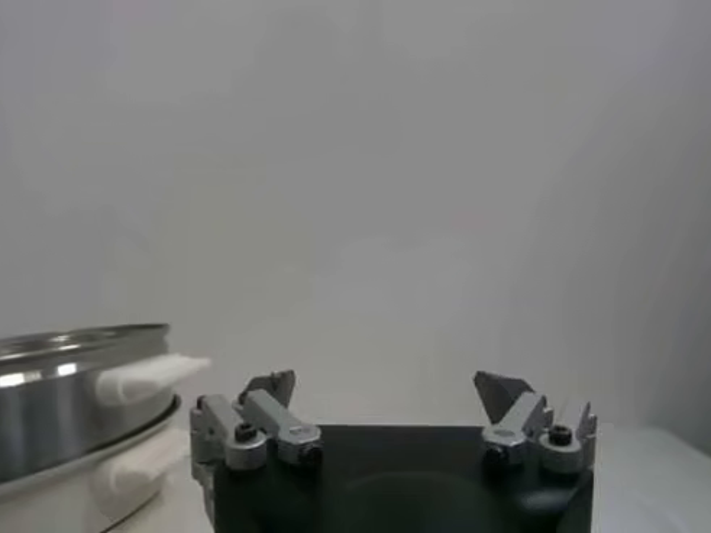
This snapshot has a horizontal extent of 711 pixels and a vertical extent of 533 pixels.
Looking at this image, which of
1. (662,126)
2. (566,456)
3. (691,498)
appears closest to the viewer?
(566,456)

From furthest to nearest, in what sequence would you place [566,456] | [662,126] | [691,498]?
[662,126], [691,498], [566,456]

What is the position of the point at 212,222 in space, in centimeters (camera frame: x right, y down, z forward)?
(-18.9, -5.8, 63.0)

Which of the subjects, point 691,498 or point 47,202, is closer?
point 691,498

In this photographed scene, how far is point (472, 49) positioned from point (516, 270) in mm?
286

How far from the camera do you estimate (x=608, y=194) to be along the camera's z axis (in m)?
0.603

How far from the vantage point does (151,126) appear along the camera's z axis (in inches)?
24.48

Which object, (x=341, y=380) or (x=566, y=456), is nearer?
(x=566, y=456)

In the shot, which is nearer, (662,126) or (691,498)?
(691,498)

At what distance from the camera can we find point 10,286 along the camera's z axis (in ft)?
2.121

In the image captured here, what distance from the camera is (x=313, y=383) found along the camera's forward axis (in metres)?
0.645

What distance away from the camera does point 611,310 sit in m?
0.615

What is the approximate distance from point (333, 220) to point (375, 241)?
0.200ft

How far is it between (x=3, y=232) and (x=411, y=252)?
54.8 centimetres

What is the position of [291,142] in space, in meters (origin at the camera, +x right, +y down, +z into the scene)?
(-0.082, -0.160, 0.617)

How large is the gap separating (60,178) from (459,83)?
0.539 meters

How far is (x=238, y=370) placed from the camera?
0.647 m

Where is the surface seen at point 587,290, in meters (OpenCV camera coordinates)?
(0.305, 0.032, 0.615)

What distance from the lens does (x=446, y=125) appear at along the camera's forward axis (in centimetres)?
60.6

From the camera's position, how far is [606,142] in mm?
597

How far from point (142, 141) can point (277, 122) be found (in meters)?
0.179

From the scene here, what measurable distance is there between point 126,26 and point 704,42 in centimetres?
72.9

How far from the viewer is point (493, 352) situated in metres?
0.629
